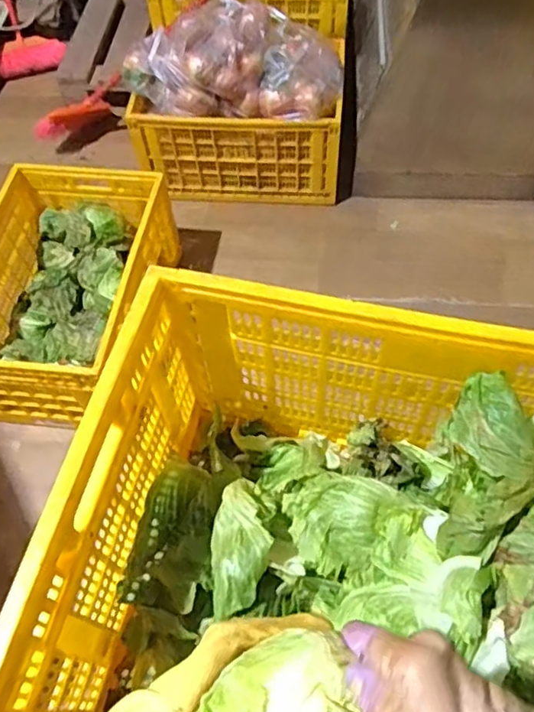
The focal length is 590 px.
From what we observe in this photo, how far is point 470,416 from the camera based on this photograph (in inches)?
21.36

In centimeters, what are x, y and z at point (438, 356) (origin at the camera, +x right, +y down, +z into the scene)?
(15.9, 0.0, 54.4)

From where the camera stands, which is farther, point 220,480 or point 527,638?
point 220,480

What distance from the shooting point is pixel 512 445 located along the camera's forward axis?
1.720ft

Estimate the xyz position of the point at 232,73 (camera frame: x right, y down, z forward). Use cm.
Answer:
(-8.9, -72.9, 153.7)

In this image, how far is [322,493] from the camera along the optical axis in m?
0.607

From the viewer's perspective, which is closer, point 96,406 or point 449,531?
point 96,406

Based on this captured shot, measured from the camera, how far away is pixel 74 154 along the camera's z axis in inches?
82.25

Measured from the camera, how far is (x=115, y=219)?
1.558 meters

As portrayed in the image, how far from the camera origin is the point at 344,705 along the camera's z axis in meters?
0.261

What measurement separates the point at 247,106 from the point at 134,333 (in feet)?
4.142

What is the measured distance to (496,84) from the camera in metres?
1.436

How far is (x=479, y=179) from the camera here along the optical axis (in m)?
1.648

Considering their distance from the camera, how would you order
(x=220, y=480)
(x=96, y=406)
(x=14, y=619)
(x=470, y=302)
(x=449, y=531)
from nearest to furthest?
1. (x=14, y=619)
2. (x=96, y=406)
3. (x=449, y=531)
4. (x=220, y=480)
5. (x=470, y=302)

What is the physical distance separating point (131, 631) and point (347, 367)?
0.336m

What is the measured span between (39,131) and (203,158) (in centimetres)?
66.5

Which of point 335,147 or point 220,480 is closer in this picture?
point 220,480

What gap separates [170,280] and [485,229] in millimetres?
1327

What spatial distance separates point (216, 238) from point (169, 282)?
1.246 metres

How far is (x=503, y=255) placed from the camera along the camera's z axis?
160.0cm

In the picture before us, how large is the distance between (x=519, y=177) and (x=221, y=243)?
0.854 metres

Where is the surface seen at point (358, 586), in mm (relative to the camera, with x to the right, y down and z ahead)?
(93, 233, 595)

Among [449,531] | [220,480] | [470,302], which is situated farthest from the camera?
[470,302]
